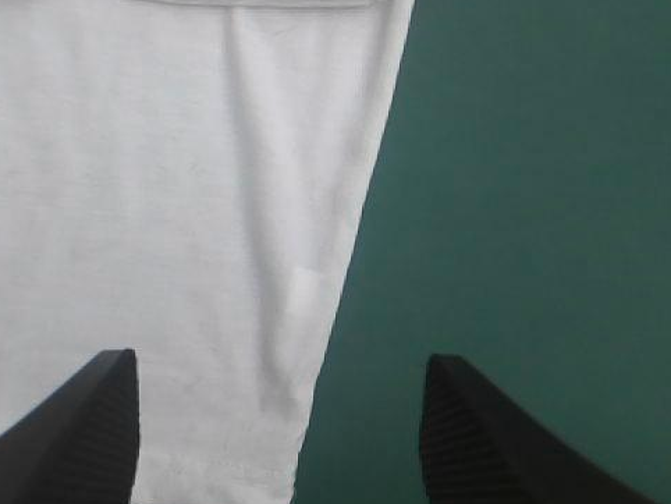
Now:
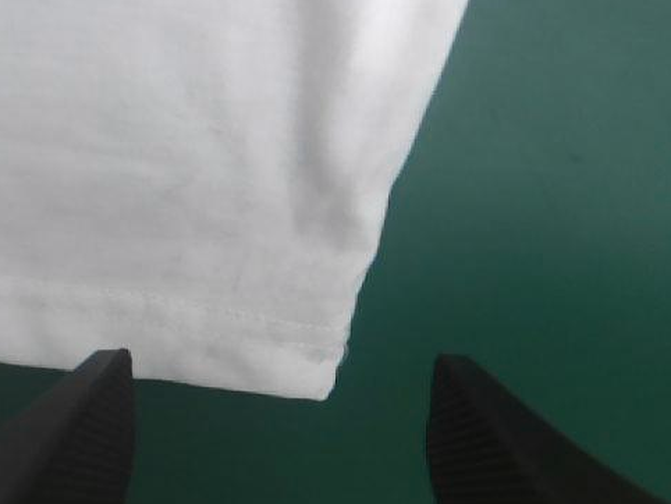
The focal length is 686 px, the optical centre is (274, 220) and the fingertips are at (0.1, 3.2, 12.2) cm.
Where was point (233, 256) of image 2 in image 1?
[224, 427]
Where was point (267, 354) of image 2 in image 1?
[245, 492]
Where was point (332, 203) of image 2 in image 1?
[280, 392]
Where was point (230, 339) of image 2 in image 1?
[222, 481]
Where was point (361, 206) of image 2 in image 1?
[297, 393]
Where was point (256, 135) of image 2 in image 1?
[236, 352]
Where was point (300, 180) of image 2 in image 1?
[262, 378]
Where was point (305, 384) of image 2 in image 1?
out of view
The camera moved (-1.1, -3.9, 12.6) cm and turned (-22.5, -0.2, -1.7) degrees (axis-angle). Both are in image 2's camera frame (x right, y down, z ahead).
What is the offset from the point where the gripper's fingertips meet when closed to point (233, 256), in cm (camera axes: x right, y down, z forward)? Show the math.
In image 1: (224, 427)
Lens distortion: small
Corrected for the turn = (224, 427) rotated by (22.5, 0.2, 1.7) degrees = (226, 150)
Parallax in y = 150 − 256 = -106 px
Pixels from centre = 150 − 220 = -70 px
Depth = (focal length × move down − pixels from centre × move ahead) ÷ parallax = (686 × (-3.9) − (-70) × 12.6) ÷ (-106) = (-2675.4 − (-882)) ÷ (-106) = -1793.4 ÷ (-106) = 16.9 cm
Right of the camera = (x − centre x) × depth ÷ focal length = (233 − 274) × 16.9 ÷ 686 = -1.0 cm
Down from the camera = (y − centre y) × depth ÷ focal length = (256 − 220) × 16.9 ÷ 686 = 0.9 cm
Offset = (right, down, depth) − fingertips = (-1.0, 0.9, 16.9) − (0.1, 3.2, 12.2) = (-1.1, -2.3, 4.7) cm
Would the fingertips close on that exact spot? no
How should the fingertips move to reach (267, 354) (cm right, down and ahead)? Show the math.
In image 1: (245, 492)
Lens distortion: small
Corrected for the turn = (245, 492) rotated by (22.5, 0.2, 1.7) degrees = (246, 209)
Parallax in y = 209 − 354 = -145 px
Pixels from centre = 209 − 220 = -11 px
Depth = (focal length × move down − pixels from centre × move ahead) ÷ parallax = (686 × (-3.9) − (-11) × 12.6) ÷ (-145) = (-2675.4 − (-138.6)) ÷ (-145) = -2536.8 ÷ (-145) = 17.5 cm
Right of the camera = (x − centre x) × depth ÷ focal length = (267 − 274) × 17.5 ÷ 686 = -0.2 cm
Down from the camera = (y − centre y) × depth ÷ focal length = (354 − 220) × 17.5 ÷ 686 = 3.4 cm
Offset = (right, down, depth) − fingertips = (-0.2, 3.4, 17.5) − (0.1, 3.2, 12.2) = (-0.3, 0.2, 5.3) cm
Would the fingertips close on that exact spot? no
